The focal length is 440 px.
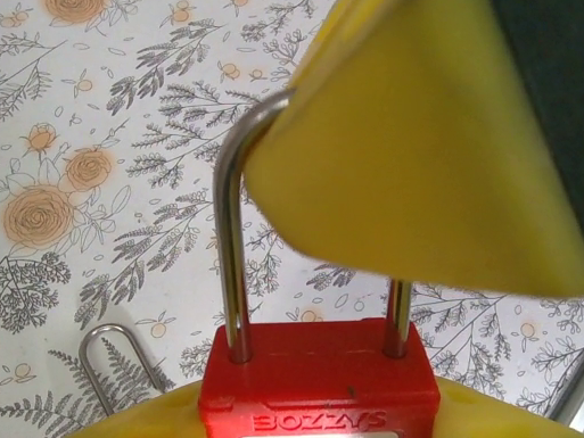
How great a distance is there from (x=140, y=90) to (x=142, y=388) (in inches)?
7.79

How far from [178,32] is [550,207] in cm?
34.9

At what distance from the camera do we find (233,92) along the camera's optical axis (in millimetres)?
322

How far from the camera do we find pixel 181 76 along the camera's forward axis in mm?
324

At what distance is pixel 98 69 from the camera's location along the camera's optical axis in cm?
32.1

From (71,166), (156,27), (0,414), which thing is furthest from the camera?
(156,27)

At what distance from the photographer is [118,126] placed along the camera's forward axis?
0.305m

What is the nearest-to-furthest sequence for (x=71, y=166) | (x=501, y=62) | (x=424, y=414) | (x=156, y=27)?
(x=501, y=62) → (x=424, y=414) → (x=71, y=166) → (x=156, y=27)

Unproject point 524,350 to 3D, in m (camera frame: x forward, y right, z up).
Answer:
(0.266, 0.146, -0.083)

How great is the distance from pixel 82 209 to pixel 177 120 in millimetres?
86

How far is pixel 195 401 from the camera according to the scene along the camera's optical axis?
0.081 metres

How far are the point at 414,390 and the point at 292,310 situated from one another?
0.651ft

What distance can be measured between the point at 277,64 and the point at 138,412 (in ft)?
0.975

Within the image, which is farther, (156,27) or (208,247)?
(156,27)

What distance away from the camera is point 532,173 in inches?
1.38

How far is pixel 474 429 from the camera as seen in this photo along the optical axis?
67 mm

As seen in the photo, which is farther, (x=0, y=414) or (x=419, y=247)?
(x=0, y=414)

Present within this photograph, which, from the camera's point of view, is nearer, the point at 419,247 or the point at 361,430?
the point at 419,247

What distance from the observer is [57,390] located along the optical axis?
241 mm

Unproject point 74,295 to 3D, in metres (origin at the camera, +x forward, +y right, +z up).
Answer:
(0.261, -0.126, -0.044)

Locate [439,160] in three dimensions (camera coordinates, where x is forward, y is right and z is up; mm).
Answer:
(36, 12, 5)

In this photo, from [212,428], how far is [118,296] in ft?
0.690

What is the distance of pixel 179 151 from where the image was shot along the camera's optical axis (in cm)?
30.1
